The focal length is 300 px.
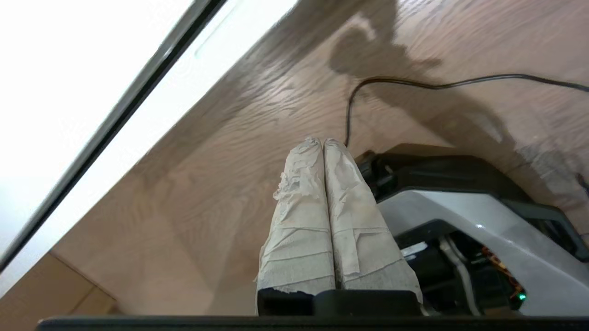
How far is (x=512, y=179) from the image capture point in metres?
0.746

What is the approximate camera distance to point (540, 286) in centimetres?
58.2

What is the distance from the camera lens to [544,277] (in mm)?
573

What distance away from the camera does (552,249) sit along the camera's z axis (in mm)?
575

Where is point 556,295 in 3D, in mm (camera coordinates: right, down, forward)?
(511, 253, 577)

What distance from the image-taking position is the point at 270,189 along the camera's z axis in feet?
3.203

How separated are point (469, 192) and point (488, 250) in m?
0.163

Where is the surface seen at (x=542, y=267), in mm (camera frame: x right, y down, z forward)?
(480, 197, 573)

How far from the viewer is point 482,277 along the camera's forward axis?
2.089 feet

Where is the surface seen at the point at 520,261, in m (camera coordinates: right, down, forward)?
(0.445, 0.188, 0.582)

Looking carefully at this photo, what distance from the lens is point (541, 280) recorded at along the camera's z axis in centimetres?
57.7

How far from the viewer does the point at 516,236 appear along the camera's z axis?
569 millimetres

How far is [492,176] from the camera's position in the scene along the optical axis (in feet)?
2.067
